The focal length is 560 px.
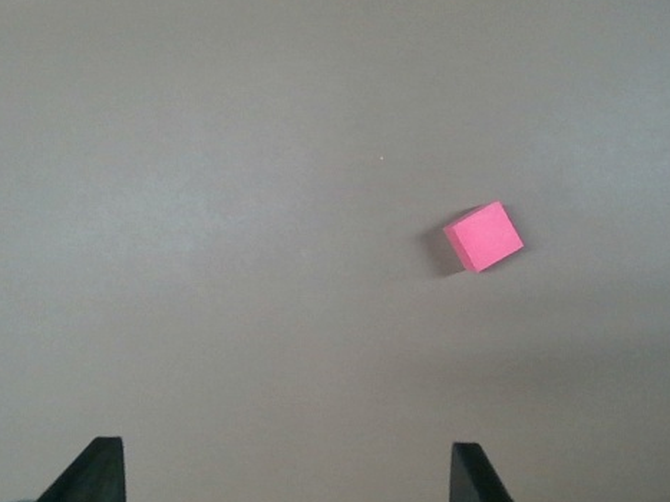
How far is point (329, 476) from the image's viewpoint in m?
0.689

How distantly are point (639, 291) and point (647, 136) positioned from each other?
187mm

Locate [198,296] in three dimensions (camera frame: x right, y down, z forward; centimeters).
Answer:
(-17.0, 5.6, 69.0)

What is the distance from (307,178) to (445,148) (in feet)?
0.562

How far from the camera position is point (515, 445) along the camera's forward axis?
68.3cm

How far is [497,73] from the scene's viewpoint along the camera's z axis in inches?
26.73

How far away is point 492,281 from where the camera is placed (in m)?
0.682

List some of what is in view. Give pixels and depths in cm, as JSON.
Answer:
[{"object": "pink cube", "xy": [484, 237], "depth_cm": 62.3}]

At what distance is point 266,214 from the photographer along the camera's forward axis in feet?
2.253

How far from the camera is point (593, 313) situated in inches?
26.76

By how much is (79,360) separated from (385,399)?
38.9cm

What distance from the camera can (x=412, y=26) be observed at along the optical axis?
0.680 meters

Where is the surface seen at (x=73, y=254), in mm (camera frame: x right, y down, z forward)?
(-330, 5, 692)

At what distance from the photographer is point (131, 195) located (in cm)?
69.0

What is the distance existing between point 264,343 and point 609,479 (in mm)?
457
